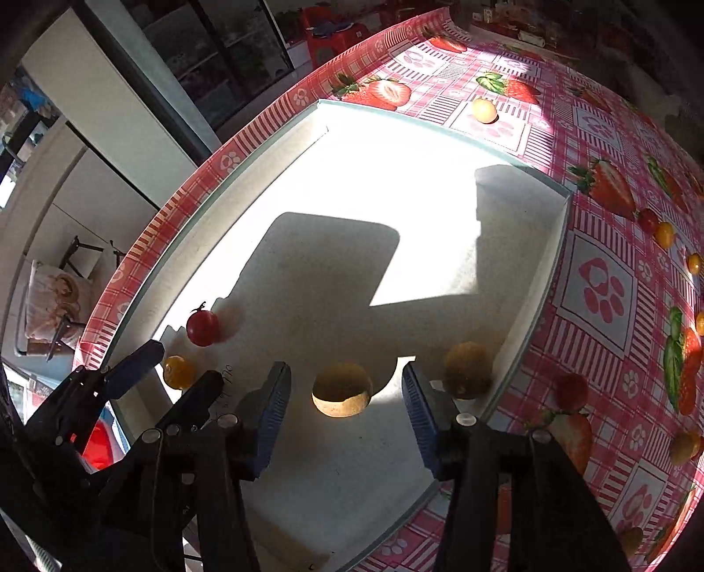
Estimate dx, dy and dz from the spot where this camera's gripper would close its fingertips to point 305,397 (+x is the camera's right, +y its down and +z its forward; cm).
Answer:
(-2.2, 1.6, 0.8)

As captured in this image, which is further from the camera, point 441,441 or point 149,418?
point 149,418

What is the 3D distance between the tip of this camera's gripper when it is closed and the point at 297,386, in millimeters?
31

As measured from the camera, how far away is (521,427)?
109mm

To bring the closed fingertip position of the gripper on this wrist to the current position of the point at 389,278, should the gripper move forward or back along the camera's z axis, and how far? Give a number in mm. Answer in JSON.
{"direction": "forward", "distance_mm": 22}

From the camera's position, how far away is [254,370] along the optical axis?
149 mm

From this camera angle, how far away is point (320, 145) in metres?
0.21

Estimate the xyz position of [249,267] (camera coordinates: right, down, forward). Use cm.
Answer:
(-6.5, -2.3, 17.5)

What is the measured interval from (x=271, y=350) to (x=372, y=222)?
3.93 inches

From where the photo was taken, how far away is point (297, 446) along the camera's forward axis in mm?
129

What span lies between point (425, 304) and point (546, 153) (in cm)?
19.0

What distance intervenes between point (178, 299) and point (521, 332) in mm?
226

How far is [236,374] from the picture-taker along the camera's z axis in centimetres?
15.0

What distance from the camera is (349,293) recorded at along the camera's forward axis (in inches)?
6.03

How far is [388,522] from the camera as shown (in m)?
0.10

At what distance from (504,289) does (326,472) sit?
0.456 ft

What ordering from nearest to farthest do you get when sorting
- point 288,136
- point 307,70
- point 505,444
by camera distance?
1. point 505,444
2. point 288,136
3. point 307,70

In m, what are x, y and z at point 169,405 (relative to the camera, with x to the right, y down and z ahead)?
(-0.125, 0.074, 0.152)

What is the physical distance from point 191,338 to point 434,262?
152mm

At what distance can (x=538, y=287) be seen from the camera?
0.12 meters

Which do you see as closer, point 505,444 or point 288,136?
point 505,444

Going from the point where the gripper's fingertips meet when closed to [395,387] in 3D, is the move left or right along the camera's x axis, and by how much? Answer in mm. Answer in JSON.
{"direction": "right", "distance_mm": 24}

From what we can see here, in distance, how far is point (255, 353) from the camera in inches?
5.99

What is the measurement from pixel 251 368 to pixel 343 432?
6.4 centimetres

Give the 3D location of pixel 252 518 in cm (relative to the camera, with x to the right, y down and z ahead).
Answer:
(-5.6, 13.1, 11.7)

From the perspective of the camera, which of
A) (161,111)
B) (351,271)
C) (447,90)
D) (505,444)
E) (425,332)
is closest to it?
(505,444)

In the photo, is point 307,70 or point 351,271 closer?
point 351,271
